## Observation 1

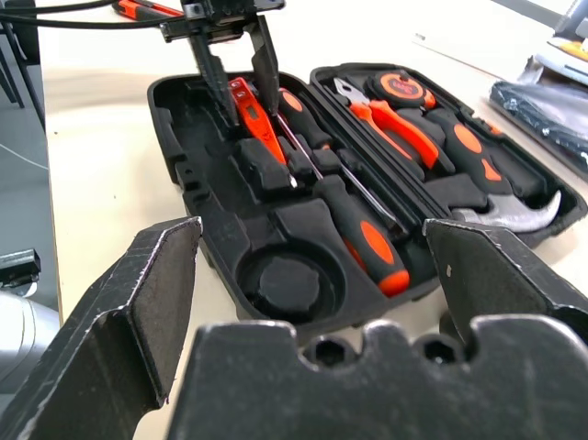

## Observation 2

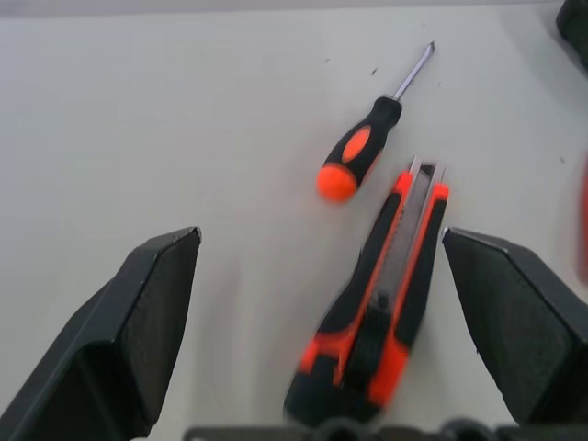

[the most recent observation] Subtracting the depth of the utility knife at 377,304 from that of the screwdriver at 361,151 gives 4 cm.
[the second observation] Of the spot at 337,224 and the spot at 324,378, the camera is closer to the spot at 324,378.
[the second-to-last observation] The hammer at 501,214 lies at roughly 26 cm from the camera.
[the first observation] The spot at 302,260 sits 21 cm from the camera.
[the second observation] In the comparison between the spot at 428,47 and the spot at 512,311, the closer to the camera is the spot at 512,311.
